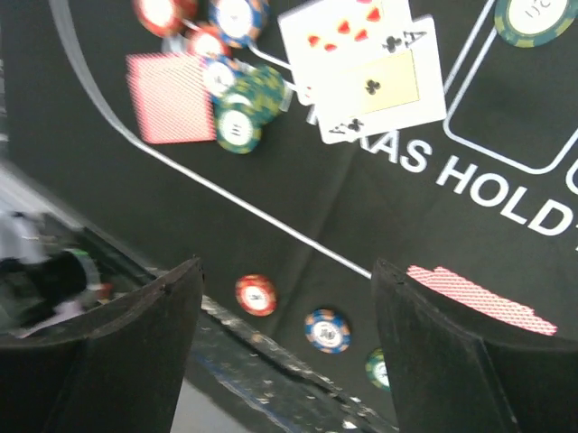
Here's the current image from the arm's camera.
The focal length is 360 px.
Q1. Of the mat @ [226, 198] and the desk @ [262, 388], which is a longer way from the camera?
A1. It's the desk.

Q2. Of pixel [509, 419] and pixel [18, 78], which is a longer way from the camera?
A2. It's pixel [18, 78].

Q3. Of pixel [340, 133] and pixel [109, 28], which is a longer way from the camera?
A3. It's pixel [109, 28].

